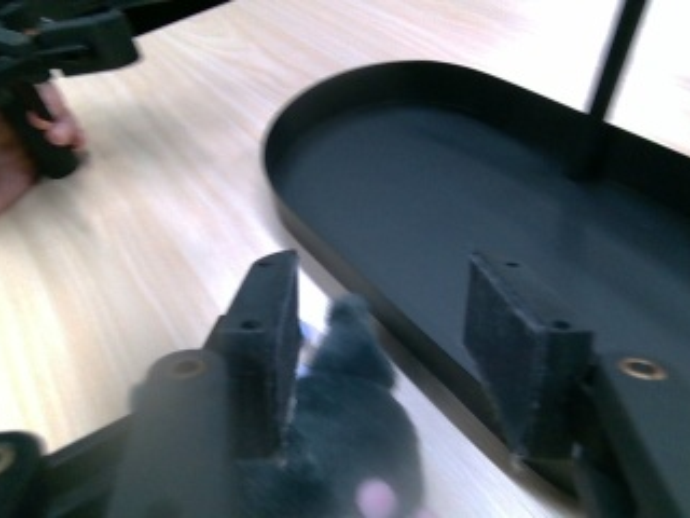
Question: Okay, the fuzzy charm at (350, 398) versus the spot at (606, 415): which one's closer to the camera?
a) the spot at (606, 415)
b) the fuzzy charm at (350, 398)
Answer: a

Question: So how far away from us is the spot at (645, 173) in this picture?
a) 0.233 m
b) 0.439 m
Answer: a

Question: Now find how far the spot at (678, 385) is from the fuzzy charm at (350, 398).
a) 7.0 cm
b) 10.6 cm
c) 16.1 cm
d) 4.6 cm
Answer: b

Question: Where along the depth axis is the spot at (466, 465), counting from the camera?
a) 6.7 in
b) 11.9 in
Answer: a

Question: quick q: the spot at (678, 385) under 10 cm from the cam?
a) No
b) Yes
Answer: b

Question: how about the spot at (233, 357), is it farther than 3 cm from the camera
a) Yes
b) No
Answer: a

